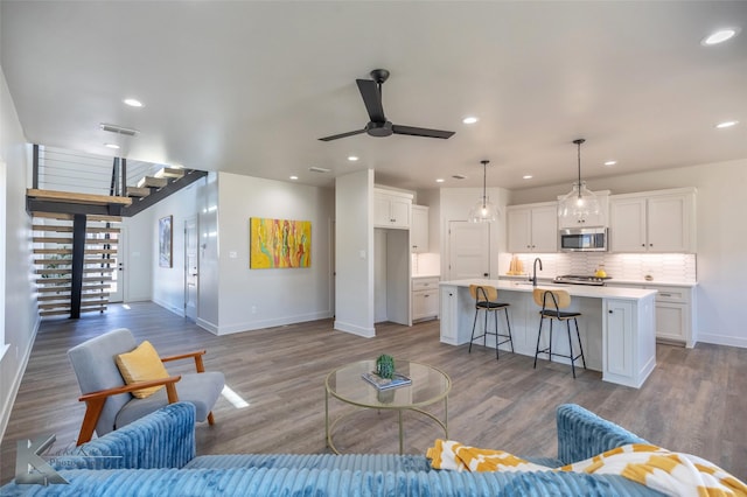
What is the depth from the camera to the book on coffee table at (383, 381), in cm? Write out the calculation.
Edge pixels: (362, 378), (412, 381)
Physical size parallel to the image plane ≈ 35.7 cm
Apparent size = sqrt((412 - 362)^2 + (381 - 378)^2) = 50 px
Focal length ≈ 350 px
Distance from the camera = focal length * physical size / apparent size = 350 * 35.7 / 50 = 249.9 cm
